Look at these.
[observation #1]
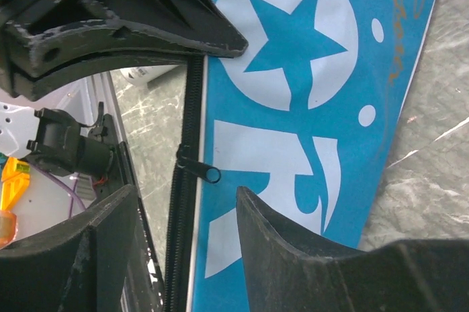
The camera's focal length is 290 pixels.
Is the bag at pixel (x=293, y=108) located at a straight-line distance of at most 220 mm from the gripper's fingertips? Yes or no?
Yes
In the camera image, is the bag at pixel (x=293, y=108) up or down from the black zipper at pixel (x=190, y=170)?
Up
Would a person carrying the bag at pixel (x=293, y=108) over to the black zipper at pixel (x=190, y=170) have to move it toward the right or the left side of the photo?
Left
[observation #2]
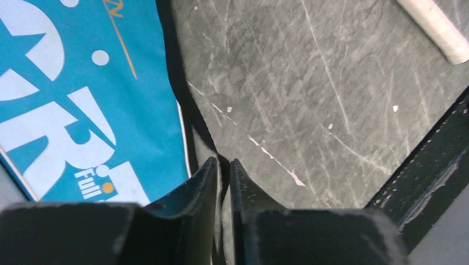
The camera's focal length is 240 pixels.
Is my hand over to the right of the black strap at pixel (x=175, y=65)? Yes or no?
Yes
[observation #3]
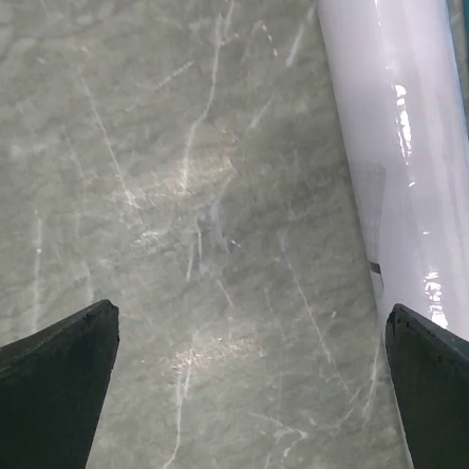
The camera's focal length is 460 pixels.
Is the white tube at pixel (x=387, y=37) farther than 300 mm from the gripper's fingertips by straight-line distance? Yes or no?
No
